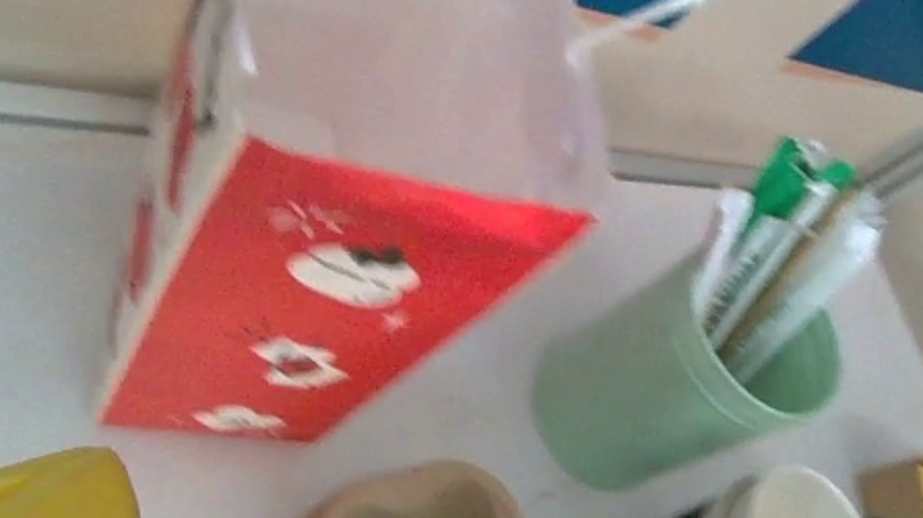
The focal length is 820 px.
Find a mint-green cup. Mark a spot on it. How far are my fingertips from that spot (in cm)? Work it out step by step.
Where the fingertips would meet: pixel (539, 488), depth ≈ 9.4 cm
Mint-green cup: pixel (637, 399), depth ≈ 43.6 cm
Forward = object depth - fingertip depth = 43.6 - 9.4 = 34.2 cm
Right of the fingertips ≈ 5.8 cm
Down from the fingertips ≈ 7.9 cm
Straight-line distance = √(forward² + right² + down²) = √(34.2² + 5.8² + 7.9²) = 35.6 cm
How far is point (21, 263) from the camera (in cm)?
39.8
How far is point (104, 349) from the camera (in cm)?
39.8
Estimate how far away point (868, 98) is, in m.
0.73
